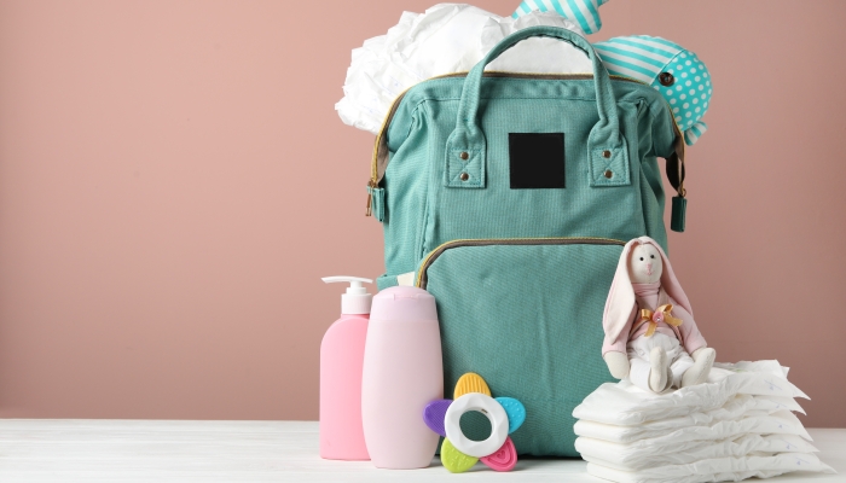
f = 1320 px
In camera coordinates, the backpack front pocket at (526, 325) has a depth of 1.330 meters.
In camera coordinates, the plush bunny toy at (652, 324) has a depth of 1.264 meters.
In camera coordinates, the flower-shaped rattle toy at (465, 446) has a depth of 1.264 meters.
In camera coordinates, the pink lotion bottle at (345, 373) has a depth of 1.333 meters.
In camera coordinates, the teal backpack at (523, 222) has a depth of 1.364 meters.
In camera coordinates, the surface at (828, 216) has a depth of 1.997 meters.
